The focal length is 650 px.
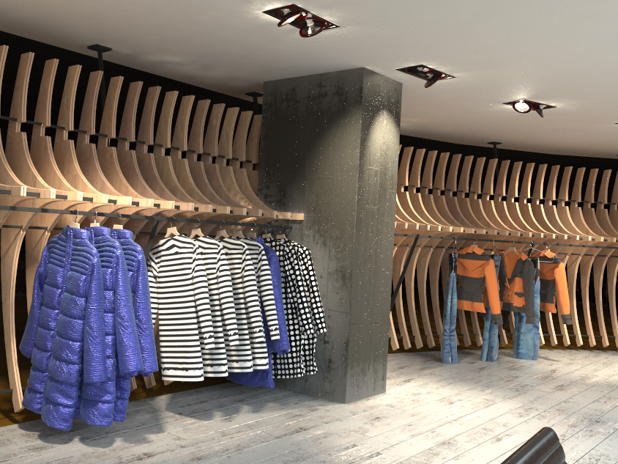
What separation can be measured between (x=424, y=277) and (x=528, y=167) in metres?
2.21

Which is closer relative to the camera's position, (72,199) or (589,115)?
(72,199)

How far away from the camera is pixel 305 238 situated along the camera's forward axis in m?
5.68

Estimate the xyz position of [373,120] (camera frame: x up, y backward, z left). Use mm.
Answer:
(941, -5507, -541)

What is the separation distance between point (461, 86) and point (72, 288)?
3787 mm

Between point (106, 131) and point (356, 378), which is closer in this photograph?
point (106, 131)

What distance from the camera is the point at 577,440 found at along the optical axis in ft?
15.5

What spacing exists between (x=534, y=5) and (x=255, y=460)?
315 cm

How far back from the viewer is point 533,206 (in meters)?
9.05

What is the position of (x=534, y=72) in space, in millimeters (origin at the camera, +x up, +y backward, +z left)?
(1284, -5297, -1818)

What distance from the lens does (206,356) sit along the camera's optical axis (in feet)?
15.5

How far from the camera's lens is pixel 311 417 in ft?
16.0

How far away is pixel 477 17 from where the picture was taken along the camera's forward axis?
4.07 m

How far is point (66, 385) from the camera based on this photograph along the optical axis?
155 inches

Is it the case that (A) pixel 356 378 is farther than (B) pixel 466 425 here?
Yes

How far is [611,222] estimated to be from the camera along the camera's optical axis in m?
9.30

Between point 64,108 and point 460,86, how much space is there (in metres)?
3.38

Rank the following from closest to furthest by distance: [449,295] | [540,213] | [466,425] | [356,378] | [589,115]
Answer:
[466,425], [356,378], [589,115], [449,295], [540,213]

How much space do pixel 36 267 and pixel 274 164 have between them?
229 centimetres

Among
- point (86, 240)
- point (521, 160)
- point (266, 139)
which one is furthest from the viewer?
point (521, 160)

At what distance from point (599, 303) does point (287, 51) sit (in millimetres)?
6354

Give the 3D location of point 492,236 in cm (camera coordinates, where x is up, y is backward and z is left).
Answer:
(-6, -826, -231)

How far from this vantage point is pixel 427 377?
6621mm
